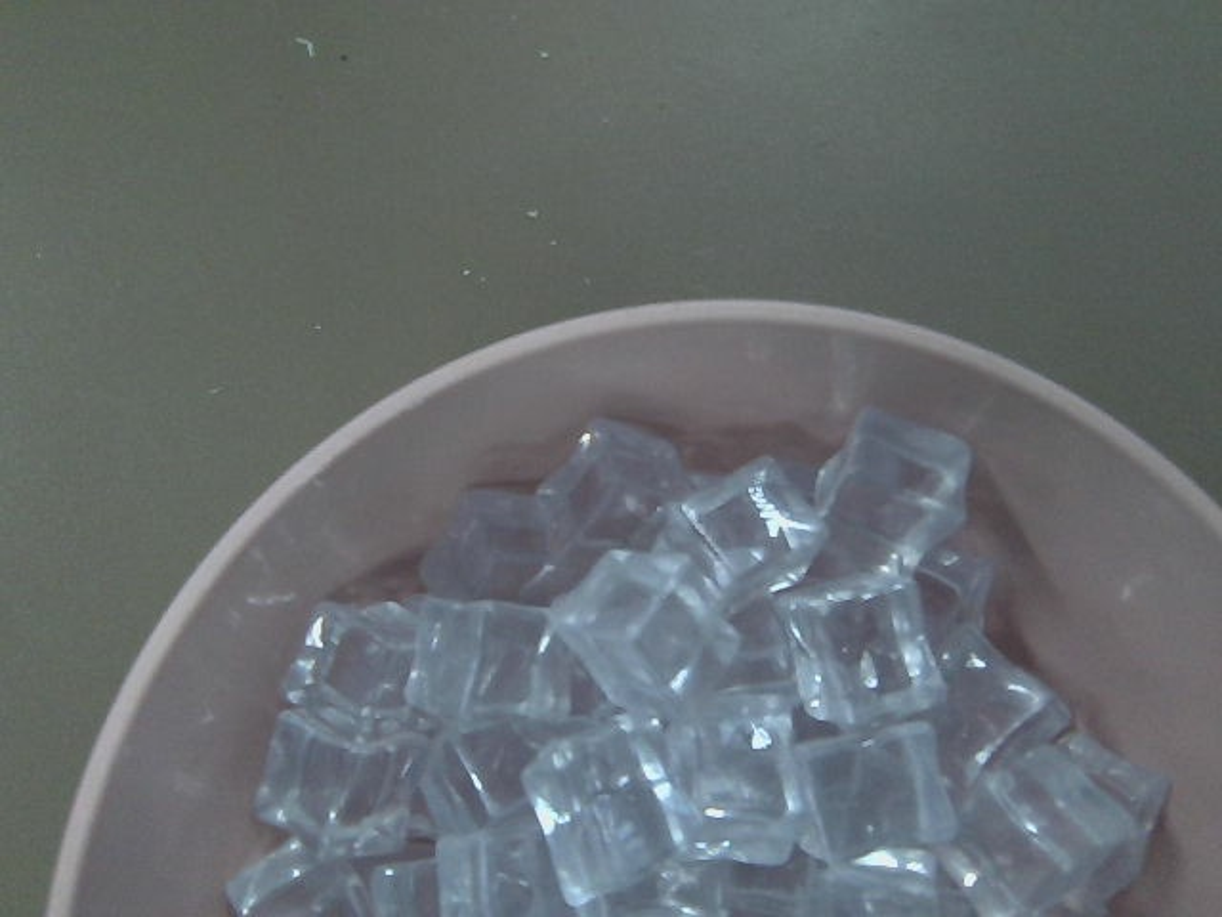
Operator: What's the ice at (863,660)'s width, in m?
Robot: 0.025
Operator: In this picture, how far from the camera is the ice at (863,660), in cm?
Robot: 16.2
